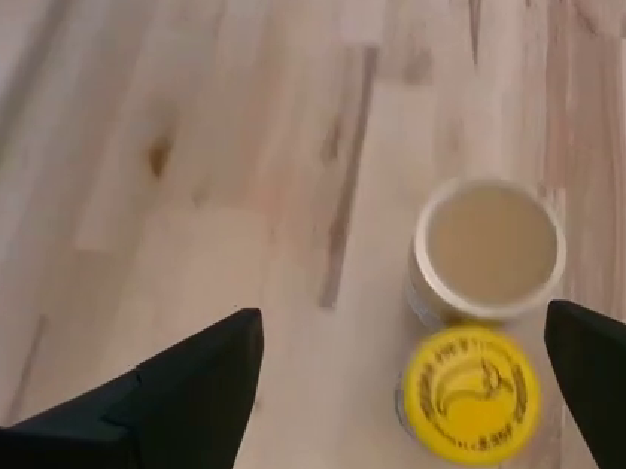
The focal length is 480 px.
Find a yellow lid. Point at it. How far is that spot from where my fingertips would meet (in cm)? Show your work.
Where the fingertips would meet: at (405, 330), depth ~ 11.0 cm
Yellow lid: at (470, 383), depth ~ 17.1 cm
Forward = object depth - fingertip depth = 17.1 - 11.0 = 6.1 cm
Right of the fingertips ~ 2.9 cm
Down from the fingertips ~ 3.0 cm
Distance = sqrt(forward**2 + right**2 + down**2) = sqrt(6.1**2 + 2.9**2 + 3.0**2) = 7.4 cm
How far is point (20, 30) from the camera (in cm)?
36.9
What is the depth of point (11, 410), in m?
0.279
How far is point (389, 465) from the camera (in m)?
0.264
